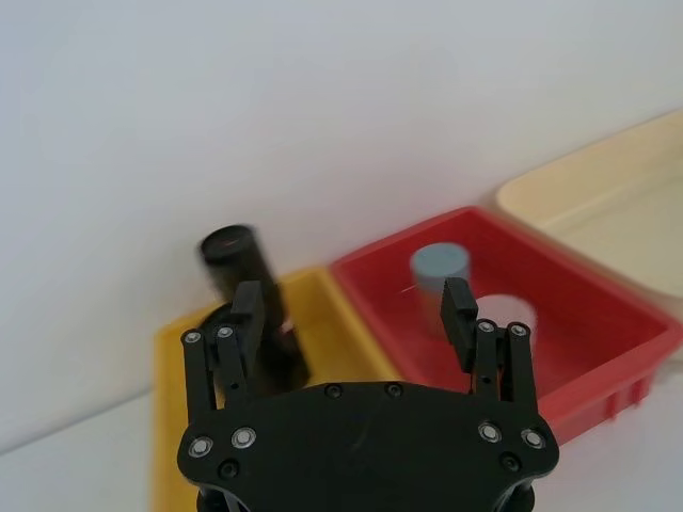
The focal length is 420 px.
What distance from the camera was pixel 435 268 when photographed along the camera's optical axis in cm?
37.6

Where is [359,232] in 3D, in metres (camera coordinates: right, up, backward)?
(0.020, 0.027, -0.446)

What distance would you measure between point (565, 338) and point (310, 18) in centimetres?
35.0

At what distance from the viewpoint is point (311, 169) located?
394mm

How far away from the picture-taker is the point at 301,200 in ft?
1.322

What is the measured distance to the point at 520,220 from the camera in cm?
41.7

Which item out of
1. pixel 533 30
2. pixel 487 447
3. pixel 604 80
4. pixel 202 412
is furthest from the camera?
pixel 604 80

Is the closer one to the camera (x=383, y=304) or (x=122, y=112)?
(x=122, y=112)

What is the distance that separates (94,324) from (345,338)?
228 mm

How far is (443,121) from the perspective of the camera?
42.9cm

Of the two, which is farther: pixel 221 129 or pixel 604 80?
pixel 604 80

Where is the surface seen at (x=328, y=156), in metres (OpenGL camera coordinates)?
(-0.012, 0.095, -0.395)

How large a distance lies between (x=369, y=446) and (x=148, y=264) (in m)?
0.318

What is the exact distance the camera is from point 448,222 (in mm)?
466

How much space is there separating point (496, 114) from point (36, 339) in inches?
19.53

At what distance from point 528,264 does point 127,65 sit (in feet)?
1.244

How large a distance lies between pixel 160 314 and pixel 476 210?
344 millimetres

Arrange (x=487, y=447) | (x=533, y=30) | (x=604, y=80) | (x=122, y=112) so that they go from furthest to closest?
(x=604, y=80), (x=533, y=30), (x=122, y=112), (x=487, y=447)

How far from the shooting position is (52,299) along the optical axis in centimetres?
34.7

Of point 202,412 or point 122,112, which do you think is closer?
point 202,412

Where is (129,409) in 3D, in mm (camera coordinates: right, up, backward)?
(-211, -152, -417)

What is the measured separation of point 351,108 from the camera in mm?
385

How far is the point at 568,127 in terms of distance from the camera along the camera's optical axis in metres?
0.500
